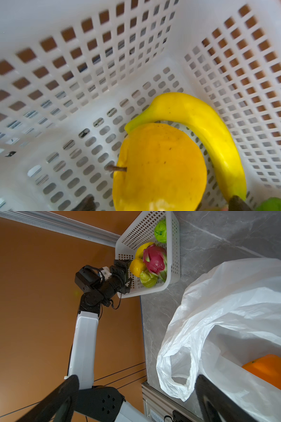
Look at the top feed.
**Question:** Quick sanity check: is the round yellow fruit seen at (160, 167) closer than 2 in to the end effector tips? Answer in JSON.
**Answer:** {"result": true}

